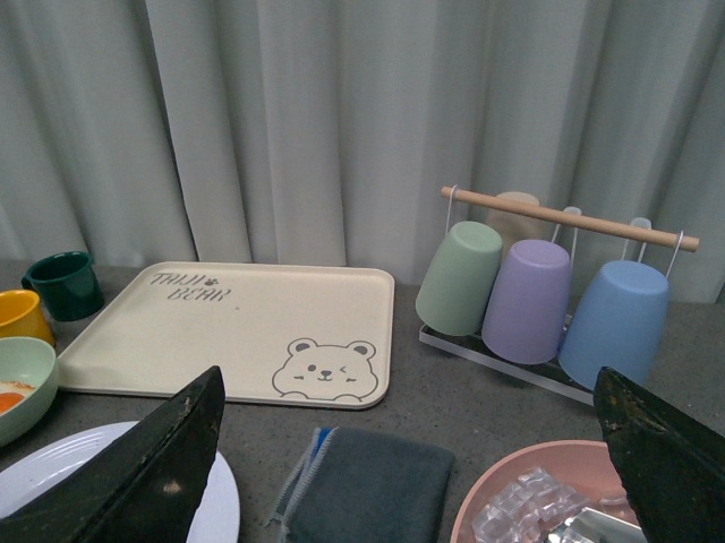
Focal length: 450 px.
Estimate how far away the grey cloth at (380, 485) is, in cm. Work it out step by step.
True size ≈ 13.6 cm
Opposite edges: (284, 485), (446, 485)
Size in pixels = 446 − 284 = 162 px
Distance from the camera = focal length × true size / size in pixels = 450 × 13.6 / 162 = 37.8 cm
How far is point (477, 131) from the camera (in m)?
0.59
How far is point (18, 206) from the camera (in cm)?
68.3
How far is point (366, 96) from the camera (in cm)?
55.7
